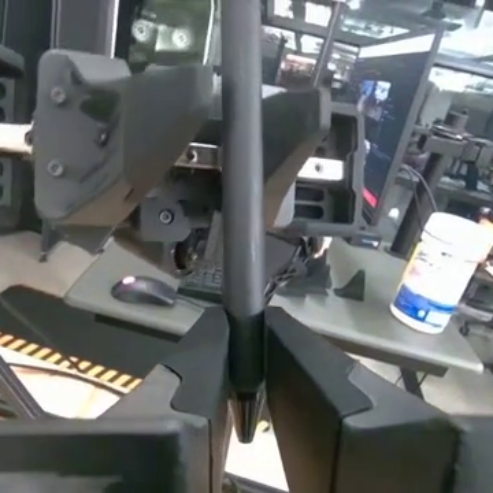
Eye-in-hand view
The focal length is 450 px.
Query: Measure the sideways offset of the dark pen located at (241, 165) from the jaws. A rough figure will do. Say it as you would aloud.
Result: Three millimetres to the left.
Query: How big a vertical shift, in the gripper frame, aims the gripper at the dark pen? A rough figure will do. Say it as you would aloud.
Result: Thirty-eight millimetres up.
